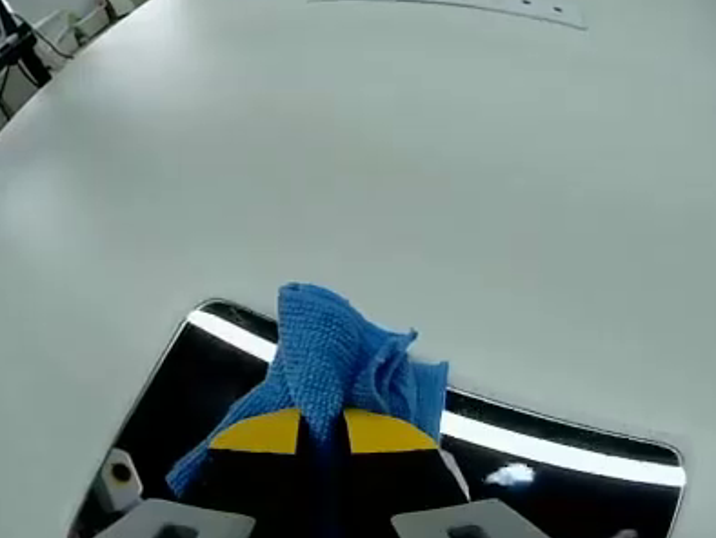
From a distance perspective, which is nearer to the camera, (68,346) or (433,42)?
(68,346)

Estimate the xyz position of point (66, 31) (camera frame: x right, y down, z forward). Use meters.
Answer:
(-3.274, -2.736, 2.782)

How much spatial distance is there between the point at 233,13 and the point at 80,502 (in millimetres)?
504

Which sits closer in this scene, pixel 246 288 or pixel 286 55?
pixel 246 288

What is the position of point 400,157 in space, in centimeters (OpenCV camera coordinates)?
(2.4, -6.0, 20.1)

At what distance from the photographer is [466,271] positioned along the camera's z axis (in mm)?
161

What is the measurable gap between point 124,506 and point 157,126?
0.270 meters

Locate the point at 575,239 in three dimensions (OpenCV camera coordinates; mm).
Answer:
(105, -12, 161)

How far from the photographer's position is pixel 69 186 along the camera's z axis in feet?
0.793

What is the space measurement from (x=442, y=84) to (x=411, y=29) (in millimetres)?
96

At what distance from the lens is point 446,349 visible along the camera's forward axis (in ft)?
0.475

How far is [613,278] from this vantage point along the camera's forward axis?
0.148m

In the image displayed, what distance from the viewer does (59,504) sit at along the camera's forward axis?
117 mm

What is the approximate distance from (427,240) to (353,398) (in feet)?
0.290

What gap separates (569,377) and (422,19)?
0.313 m

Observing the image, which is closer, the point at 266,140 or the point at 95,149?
the point at 266,140

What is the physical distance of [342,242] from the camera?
17.7 cm

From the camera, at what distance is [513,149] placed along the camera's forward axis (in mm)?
194

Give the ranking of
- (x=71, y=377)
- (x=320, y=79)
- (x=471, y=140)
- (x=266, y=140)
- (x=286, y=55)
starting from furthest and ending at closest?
(x=286, y=55) → (x=320, y=79) → (x=266, y=140) → (x=471, y=140) → (x=71, y=377)

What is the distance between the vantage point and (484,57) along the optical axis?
0.811 ft

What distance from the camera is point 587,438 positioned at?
0.113 m

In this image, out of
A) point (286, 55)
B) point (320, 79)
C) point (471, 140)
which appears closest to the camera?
point (471, 140)

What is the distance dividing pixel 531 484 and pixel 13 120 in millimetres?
766
